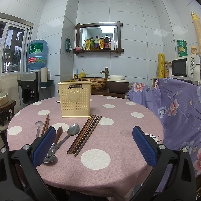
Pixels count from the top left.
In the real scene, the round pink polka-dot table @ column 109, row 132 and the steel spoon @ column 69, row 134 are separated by 13.4 cm, point to point.
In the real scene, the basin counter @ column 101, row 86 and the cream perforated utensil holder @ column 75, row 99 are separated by 74.0 cm, point to point.
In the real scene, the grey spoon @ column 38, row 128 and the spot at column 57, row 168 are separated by 20.3 cm, point to point.
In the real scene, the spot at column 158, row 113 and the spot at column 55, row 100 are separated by 99.9 cm, point to point.
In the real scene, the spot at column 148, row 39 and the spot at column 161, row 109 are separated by 110.2 cm, point to point.
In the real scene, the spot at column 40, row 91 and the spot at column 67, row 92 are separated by 81.8 cm, point to point.
